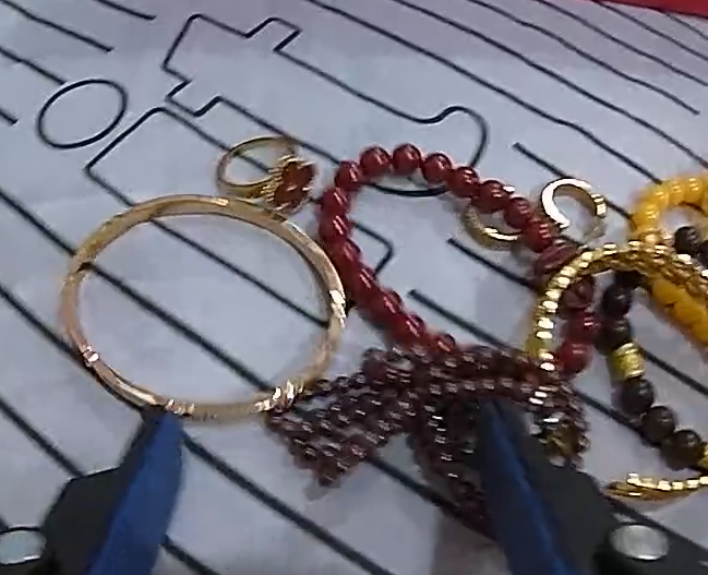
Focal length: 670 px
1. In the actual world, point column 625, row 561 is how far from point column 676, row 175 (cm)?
13.5
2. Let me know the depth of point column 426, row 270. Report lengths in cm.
15.1
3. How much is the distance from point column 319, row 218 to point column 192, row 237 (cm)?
3.0
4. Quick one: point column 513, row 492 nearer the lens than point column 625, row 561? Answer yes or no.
no
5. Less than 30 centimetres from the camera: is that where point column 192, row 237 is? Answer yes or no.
yes
